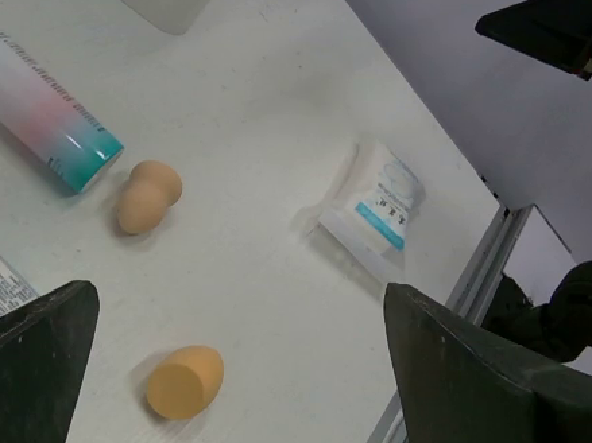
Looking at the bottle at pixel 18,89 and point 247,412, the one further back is point 247,412.
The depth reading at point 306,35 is 25.0 inches.
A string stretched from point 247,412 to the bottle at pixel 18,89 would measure 10.3 inches.
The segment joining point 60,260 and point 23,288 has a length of 2.5 inches.
